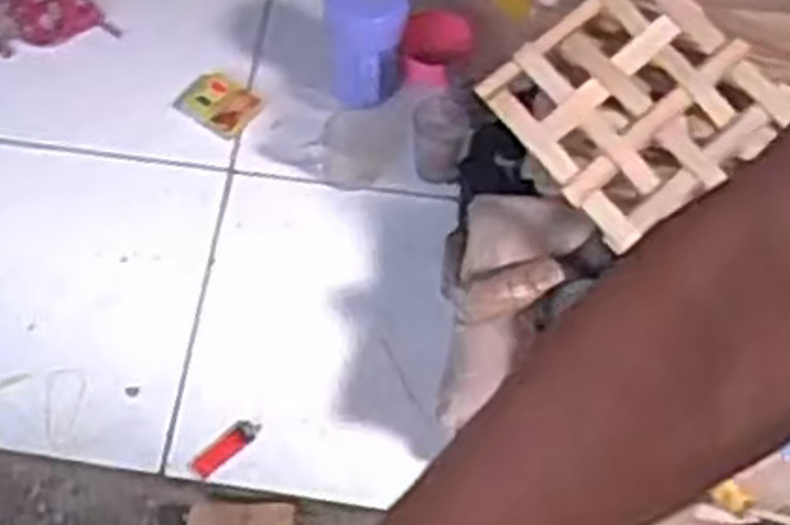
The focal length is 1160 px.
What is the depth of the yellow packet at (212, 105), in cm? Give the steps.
Endpoints: (191, 82), (250, 123)
Real size ≈ 9.4 cm
Apparent size = √((250 − 191)² + (123 − 82)²) = 72 px
Depth = focal length × real size / apparent size = 1160 × 9.4 / 72 = 151.4 cm
